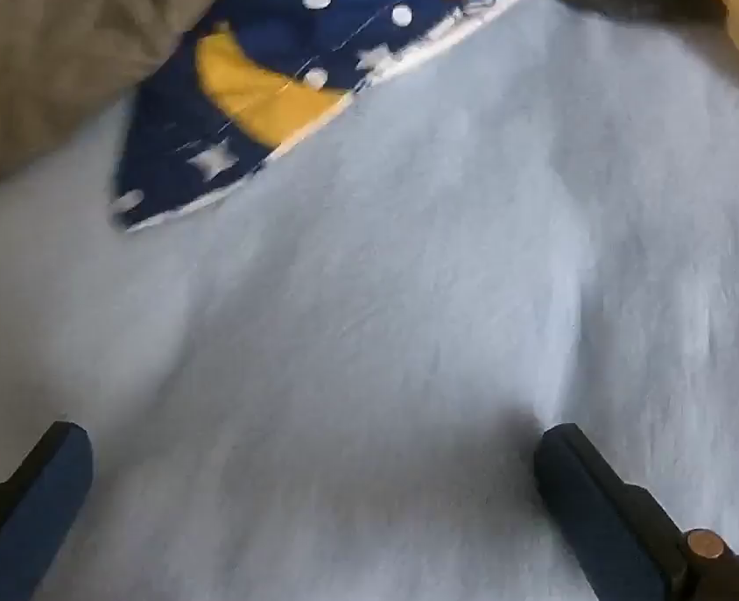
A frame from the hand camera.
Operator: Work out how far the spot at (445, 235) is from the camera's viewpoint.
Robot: 11.7 centimeters
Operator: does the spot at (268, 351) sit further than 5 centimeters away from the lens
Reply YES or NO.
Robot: YES
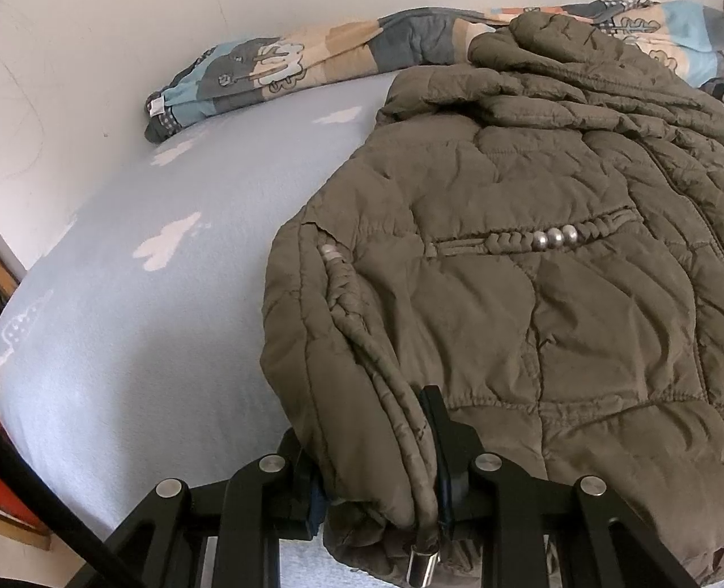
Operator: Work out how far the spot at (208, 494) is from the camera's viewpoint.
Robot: 6.8 centimeters
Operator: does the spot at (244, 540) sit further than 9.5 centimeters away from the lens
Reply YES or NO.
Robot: NO
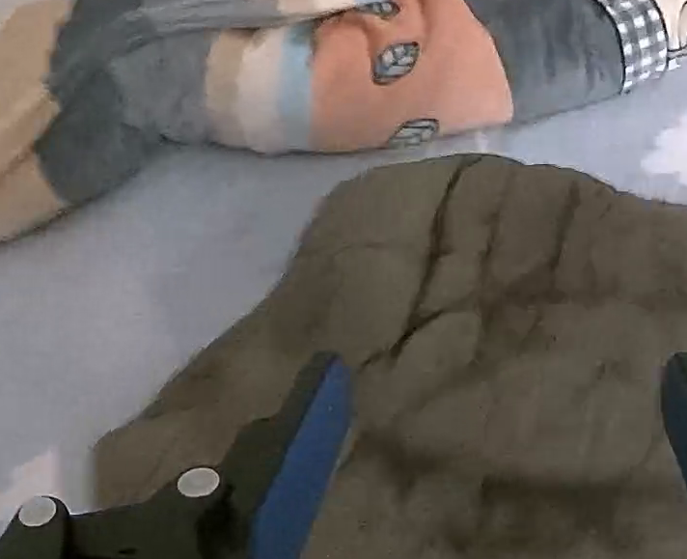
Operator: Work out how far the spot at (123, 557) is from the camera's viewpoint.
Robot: 7.5 centimeters
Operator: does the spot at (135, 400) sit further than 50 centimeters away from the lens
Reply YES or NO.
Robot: NO
